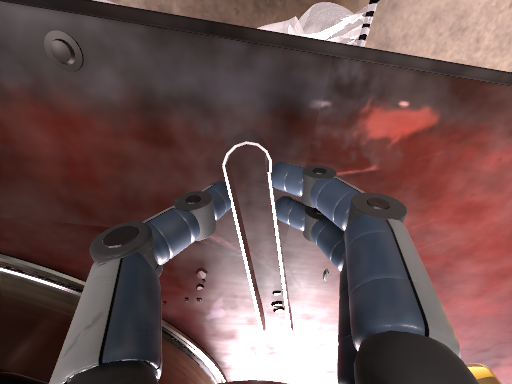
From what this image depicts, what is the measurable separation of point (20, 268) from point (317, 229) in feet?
0.843

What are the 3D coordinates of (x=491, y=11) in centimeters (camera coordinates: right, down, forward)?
(87.9, -67.4, 79.0)

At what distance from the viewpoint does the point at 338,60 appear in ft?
0.394

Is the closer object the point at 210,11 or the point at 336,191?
the point at 336,191

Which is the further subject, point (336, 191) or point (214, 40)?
point (214, 40)

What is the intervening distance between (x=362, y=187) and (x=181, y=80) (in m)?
0.143

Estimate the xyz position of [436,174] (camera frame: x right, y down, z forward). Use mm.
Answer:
(132, -13, 155)

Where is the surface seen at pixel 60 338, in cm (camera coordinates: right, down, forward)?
(-15.9, 11.9, 17.2)

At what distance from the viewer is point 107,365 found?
0.045 meters

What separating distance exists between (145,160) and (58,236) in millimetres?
110

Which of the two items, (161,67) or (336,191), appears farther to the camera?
(161,67)

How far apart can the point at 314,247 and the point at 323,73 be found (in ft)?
0.442

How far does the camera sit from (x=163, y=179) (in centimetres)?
15.3

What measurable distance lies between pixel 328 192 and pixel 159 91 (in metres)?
0.113

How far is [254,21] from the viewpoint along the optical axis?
792 millimetres

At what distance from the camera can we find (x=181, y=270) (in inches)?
7.78

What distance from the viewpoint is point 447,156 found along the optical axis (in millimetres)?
149

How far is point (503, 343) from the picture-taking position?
0.270 metres

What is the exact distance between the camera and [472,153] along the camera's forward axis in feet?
0.485

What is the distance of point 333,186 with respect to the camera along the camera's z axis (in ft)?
0.293

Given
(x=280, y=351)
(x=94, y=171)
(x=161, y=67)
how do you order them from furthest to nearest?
(x=280, y=351) > (x=94, y=171) > (x=161, y=67)

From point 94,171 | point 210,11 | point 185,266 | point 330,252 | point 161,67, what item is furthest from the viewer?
point 210,11

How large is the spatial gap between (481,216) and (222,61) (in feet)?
0.758
